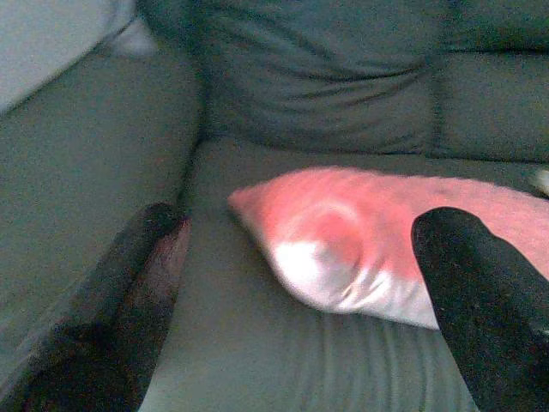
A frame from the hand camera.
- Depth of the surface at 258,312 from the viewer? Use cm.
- I'd estimate 32.3 cm.
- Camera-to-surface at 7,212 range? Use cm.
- Estimated at 23.3 cm.
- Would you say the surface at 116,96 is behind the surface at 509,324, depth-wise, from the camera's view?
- Yes.
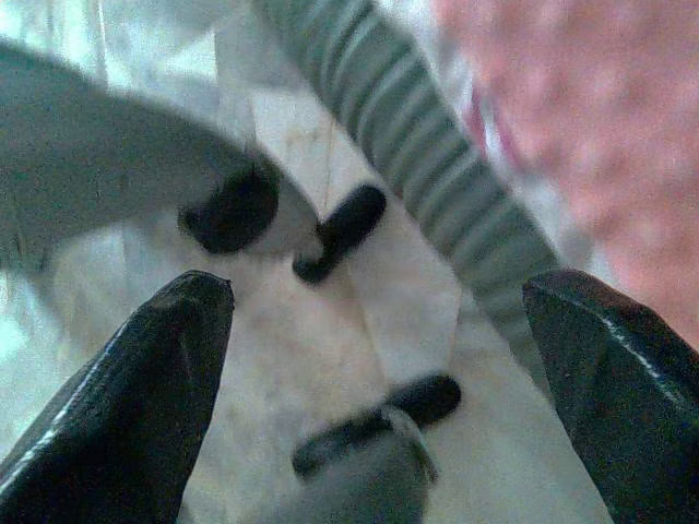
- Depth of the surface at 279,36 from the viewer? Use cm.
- I'd estimate 28.2 cm.
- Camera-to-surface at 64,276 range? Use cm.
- Estimated at 82.6 cm.
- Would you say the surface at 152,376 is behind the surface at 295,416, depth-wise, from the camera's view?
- No.
